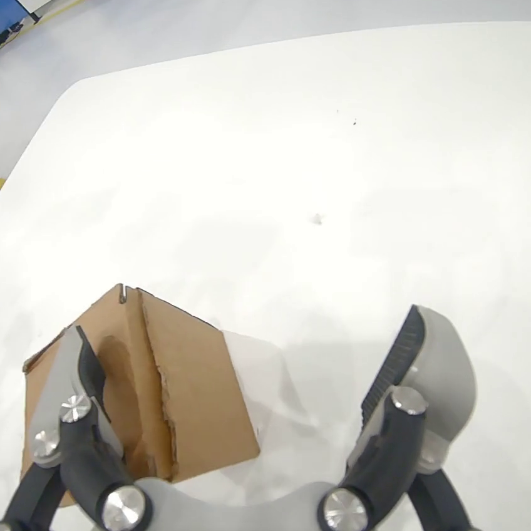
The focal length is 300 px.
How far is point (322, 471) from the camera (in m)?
0.150
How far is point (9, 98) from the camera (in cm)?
275.1
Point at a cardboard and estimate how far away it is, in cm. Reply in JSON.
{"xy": [175, 410], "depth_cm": 11.5}
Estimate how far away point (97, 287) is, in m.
0.275
